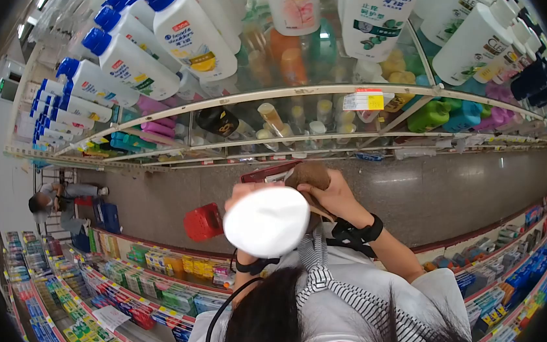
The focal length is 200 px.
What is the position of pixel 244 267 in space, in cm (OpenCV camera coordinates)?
(-5.3, 17.6, 33.1)

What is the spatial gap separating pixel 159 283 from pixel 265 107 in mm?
1264

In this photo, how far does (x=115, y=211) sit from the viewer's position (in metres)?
1.593

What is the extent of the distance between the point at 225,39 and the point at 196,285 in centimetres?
126.6

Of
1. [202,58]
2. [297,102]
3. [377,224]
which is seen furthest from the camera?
[297,102]

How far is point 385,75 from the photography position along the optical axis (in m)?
0.459

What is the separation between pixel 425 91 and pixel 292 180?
0.296m

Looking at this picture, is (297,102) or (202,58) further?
(297,102)

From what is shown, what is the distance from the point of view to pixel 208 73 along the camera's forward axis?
29.6cm

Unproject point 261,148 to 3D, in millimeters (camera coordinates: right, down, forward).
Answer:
(-76, -137, 1222)

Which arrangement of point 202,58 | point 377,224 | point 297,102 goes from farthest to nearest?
point 297,102 → point 377,224 → point 202,58

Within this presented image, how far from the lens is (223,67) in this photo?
295 millimetres

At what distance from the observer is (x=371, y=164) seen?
1.301m

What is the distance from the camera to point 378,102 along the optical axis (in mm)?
273

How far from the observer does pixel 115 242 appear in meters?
1.407

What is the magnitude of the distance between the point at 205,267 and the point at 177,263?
0.262m

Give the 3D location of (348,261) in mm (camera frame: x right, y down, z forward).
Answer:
(139, 170, 325)

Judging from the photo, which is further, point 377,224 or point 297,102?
point 297,102

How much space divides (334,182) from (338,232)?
100mm

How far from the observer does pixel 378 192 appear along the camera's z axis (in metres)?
1.323

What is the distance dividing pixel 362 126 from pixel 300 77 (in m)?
0.515

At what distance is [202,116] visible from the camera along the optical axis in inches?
20.09
